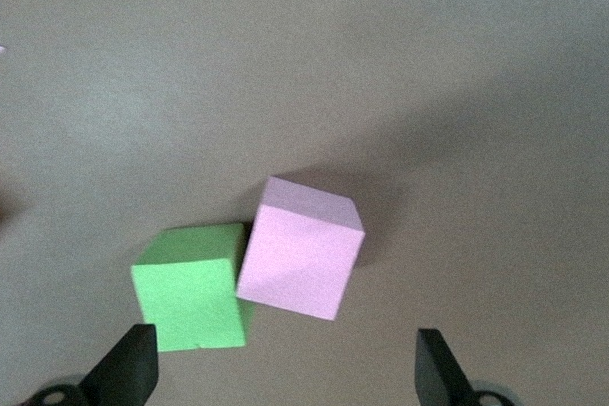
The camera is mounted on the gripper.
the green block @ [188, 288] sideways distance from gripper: 6.5 cm left
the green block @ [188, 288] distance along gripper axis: 9.7 cm
